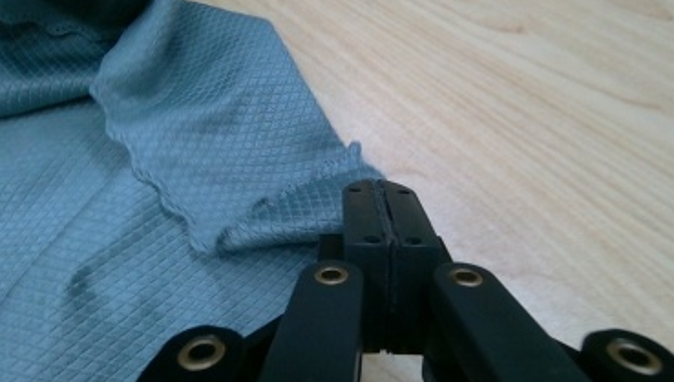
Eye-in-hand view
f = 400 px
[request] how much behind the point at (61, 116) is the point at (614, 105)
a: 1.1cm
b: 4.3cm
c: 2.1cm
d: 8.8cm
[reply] c
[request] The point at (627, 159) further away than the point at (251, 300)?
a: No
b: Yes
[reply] b
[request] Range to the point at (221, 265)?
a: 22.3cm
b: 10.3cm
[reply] b
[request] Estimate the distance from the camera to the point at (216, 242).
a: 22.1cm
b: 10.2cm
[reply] b
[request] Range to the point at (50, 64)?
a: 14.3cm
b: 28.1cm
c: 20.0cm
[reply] a
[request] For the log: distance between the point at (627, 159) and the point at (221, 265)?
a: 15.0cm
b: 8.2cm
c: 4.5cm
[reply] a
